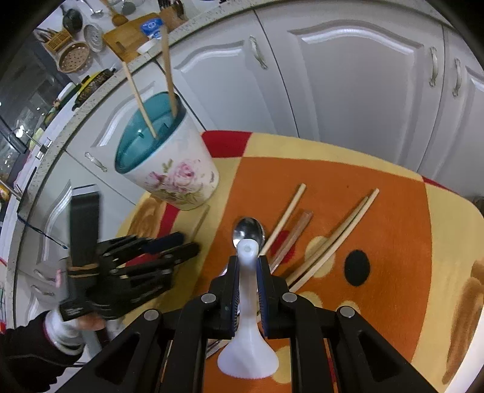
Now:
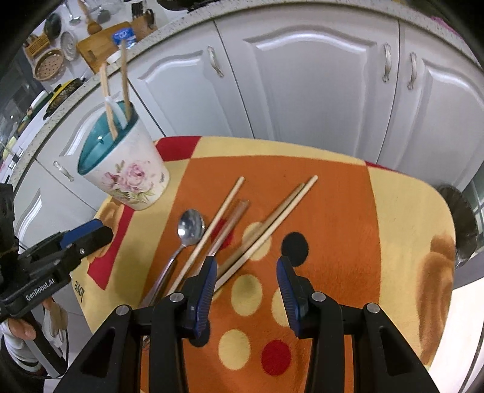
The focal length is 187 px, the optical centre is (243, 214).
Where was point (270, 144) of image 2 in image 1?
[329, 148]
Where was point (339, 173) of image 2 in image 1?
[399, 187]
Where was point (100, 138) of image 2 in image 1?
[139, 131]
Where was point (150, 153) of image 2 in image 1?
[200, 151]
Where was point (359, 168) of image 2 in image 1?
[417, 184]
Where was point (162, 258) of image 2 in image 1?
[214, 266]
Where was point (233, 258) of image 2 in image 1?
[296, 274]
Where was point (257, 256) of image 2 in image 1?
[320, 274]
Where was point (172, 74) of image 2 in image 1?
[211, 65]
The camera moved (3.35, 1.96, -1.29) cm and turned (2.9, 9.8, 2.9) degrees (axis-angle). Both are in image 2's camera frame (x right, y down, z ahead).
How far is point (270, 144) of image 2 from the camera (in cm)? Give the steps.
Same point in image 1: (329, 148)
Lens distortion: too large to triangulate
Depth: about 25.5 cm
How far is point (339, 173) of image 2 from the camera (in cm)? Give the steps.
Same point in image 1: (399, 187)
Lens distortion: too large to triangulate
Depth: about 20.1 cm
